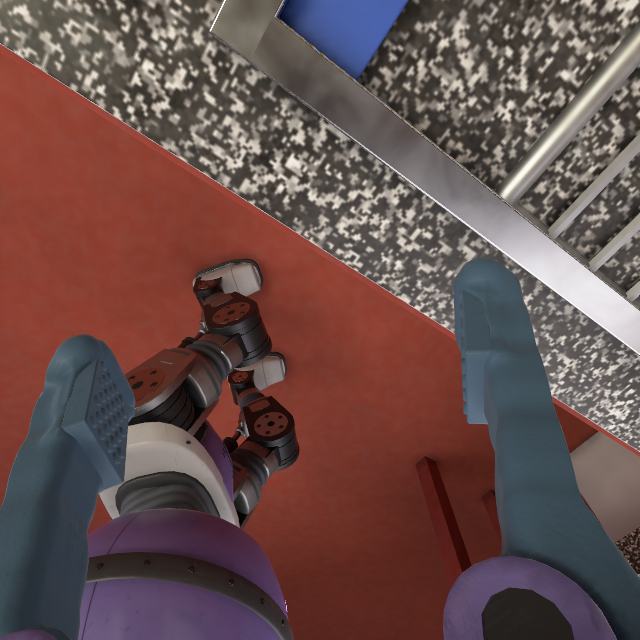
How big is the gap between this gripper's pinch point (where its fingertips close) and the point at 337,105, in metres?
0.206

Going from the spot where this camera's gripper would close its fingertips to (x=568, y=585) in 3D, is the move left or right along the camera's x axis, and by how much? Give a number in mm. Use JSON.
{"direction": "right", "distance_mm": 40}

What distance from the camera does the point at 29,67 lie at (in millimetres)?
326

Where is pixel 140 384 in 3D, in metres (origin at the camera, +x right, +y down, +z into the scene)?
(-0.333, 0.120, 0.823)

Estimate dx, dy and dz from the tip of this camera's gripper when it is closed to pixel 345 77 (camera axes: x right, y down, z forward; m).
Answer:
(0.026, -0.156, 0.140)

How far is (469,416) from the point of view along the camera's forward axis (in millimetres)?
104

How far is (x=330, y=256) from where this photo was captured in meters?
0.409

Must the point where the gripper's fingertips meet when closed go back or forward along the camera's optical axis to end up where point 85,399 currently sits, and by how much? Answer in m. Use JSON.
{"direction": "back", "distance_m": 0.029}

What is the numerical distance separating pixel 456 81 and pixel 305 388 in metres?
1.331

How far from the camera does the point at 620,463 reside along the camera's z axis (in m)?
1.591

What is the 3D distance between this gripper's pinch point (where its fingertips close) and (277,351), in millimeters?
1351

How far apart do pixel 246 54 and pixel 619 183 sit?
0.285 meters

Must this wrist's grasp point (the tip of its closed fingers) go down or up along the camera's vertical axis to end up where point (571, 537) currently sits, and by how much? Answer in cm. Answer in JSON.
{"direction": "down", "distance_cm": 2.4}

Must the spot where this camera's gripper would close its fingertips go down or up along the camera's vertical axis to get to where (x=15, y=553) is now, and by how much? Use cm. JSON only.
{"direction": "down", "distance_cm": 3.4}

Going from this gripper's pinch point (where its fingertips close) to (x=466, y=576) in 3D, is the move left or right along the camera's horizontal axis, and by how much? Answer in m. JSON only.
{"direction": "right", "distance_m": 0.029}

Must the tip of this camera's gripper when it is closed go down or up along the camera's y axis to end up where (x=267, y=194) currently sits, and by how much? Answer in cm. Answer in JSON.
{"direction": "up", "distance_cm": 9.8}

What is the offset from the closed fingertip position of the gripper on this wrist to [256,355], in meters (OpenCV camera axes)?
(-0.133, 0.075, 0.865)

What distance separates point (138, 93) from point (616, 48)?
1.036 ft

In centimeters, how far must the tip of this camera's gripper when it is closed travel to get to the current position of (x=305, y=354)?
135.6

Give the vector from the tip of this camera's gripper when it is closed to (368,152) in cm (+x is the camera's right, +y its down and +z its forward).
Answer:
(4.3, -11.8, 16.4)
